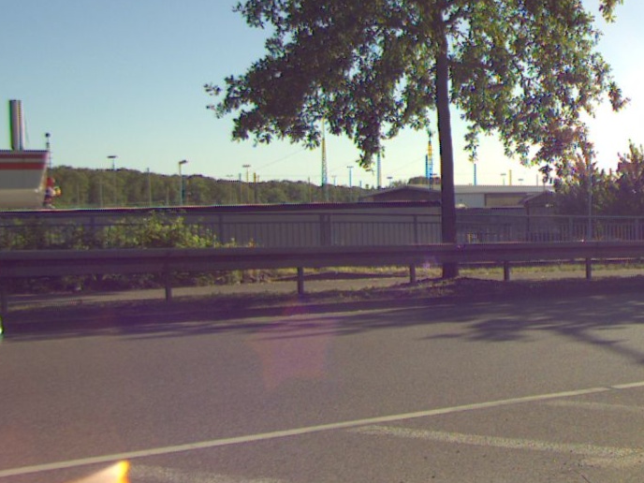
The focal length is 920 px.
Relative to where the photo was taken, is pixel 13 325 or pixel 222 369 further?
pixel 222 369

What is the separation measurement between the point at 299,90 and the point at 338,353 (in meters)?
7.81

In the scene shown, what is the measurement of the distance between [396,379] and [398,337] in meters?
2.32

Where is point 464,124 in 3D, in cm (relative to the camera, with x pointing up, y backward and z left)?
(228, -1842, -289)

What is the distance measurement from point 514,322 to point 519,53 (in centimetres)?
832

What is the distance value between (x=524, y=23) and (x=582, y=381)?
37.4 ft

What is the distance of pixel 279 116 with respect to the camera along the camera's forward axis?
16.0 metres

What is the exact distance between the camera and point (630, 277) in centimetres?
1637

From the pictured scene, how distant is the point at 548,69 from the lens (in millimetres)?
17817

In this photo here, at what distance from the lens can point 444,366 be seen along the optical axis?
8310 mm

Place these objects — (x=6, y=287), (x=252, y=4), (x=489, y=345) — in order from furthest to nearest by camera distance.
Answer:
1. (x=252, y=4)
2. (x=489, y=345)
3. (x=6, y=287)

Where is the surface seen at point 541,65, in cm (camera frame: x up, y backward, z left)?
(322, -1711, -418)

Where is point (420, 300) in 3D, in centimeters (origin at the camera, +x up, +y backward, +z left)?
(-85, -1386, -150)

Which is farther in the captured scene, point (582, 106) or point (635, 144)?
point (635, 144)

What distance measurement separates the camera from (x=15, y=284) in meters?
7.14

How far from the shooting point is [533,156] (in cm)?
1796

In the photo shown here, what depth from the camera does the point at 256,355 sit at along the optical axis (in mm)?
9119

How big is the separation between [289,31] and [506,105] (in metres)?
4.00

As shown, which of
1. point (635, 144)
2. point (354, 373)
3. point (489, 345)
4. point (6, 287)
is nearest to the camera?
point (6, 287)

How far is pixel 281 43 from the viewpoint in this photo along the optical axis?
45.3ft

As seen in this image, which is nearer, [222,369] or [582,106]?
[222,369]

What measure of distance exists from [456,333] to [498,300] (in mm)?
3714

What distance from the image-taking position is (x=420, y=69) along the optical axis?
1629 cm
